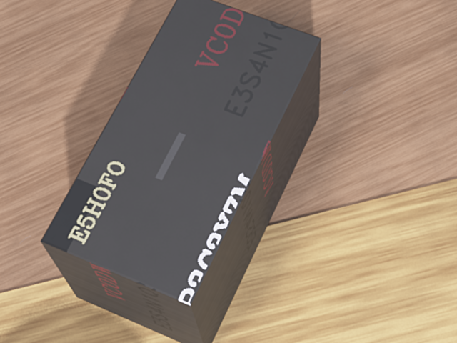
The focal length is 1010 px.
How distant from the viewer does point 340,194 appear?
500mm

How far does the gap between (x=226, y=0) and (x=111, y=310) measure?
0.607 feet

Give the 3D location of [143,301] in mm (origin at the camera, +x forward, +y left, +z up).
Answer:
(430, 36, -55)

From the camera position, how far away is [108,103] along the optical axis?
531 mm

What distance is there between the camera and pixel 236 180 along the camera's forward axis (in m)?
0.421

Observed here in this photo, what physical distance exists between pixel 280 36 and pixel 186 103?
0.053 m

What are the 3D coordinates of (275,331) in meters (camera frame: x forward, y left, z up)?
(0.470, -0.022, -0.074)

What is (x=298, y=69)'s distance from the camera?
17.39 inches

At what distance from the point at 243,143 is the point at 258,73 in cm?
3.4

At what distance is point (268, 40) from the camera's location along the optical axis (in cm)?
44.9

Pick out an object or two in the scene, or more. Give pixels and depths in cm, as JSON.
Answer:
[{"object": "box", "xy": [189, 169], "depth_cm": 42.5}]

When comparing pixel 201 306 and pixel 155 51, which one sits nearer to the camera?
pixel 201 306

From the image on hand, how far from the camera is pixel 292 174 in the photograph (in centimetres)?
50.6

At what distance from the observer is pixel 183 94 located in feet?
1.445

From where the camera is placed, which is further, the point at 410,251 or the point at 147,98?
the point at 410,251

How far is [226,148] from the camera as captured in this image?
428mm

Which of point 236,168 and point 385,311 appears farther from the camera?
point 385,311

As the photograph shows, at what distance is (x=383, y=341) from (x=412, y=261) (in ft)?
0.137
